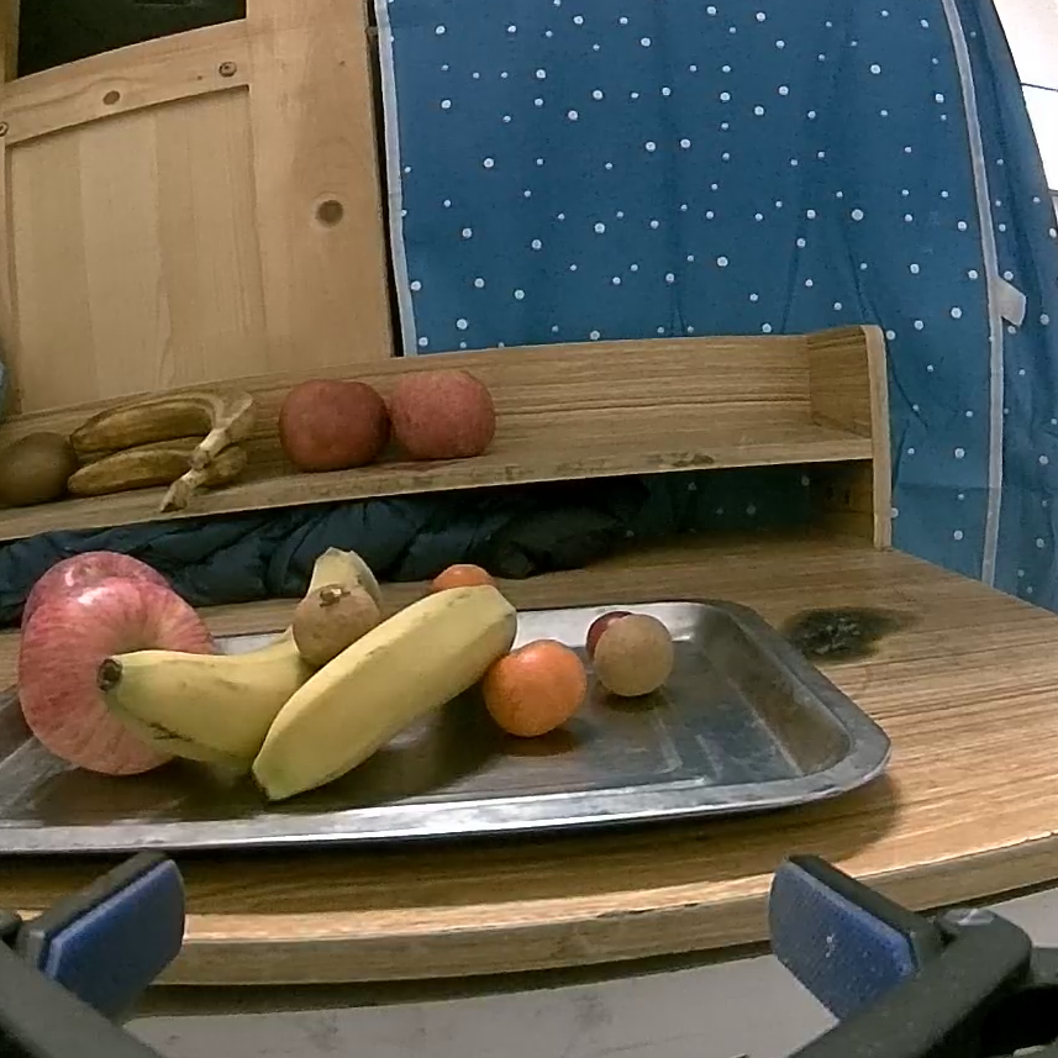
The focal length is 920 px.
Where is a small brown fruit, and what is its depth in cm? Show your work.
Location: (635, 651)
Endpoints: (633, 614), (633, 696)
Apparent size = 696 - 614 = 82 px
Real size ≈ 2.8 cm
Depth = focal length × real size / apparent size = 920 × 2.8 / 82 = 31.4 cm
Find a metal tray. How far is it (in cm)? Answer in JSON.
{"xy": [745, 730], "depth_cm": 27.4}
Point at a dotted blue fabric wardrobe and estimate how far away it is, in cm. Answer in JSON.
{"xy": [696, 54], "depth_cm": 53.8}
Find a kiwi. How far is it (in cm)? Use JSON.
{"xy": [31, 473], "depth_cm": 57.4}
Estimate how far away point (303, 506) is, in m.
0.54
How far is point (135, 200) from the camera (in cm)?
59.3
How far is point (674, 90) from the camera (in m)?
0.55
